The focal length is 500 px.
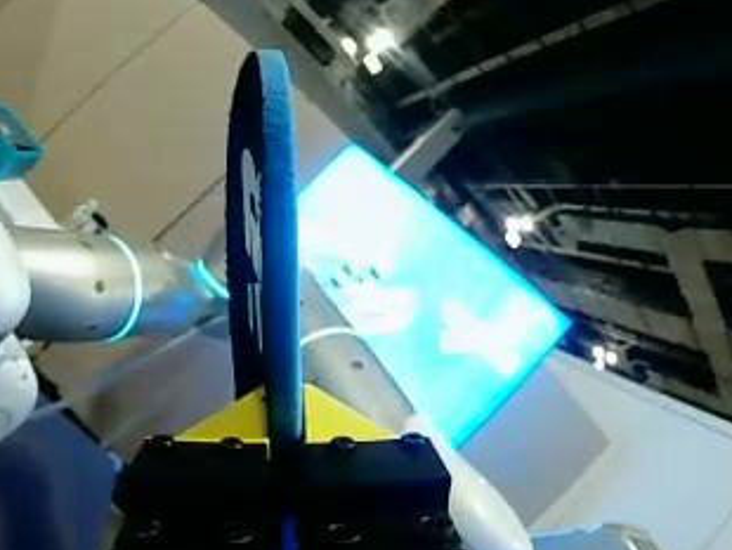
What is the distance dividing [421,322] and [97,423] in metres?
1.44

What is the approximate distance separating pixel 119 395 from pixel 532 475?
1964 mm

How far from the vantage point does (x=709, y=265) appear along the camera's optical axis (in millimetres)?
5001

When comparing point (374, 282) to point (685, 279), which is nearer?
point (374, 282)

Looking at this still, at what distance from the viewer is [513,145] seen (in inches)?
247.48

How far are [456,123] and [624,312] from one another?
12.668ft

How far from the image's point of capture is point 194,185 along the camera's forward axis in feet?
6.62

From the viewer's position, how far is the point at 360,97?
7766 millimetres

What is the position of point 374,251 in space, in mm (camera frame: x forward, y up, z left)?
(1690, 79, -28)

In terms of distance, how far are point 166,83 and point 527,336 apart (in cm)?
181.7

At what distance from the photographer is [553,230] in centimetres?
696.8

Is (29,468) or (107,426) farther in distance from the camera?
(107,426)

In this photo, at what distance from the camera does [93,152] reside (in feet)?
6.33

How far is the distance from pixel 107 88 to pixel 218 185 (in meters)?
0.72

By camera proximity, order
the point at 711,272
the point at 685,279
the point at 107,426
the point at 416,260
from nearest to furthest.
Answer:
the point at 416,260 → the point at 107,426 → the point at 711,272 → the point at 685,279

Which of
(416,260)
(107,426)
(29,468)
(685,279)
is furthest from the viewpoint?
(685,279)

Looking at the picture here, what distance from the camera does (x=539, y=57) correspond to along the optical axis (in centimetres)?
482.3

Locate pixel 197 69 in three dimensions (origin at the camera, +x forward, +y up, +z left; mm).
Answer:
(2031, 923, 756)

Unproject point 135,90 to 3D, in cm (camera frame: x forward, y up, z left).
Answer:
(197.2, 81.8, 103.4)

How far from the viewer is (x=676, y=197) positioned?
15.632ft

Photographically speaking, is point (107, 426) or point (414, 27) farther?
point (414, 27)

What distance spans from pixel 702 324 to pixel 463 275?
6.03m

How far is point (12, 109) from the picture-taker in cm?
184.7
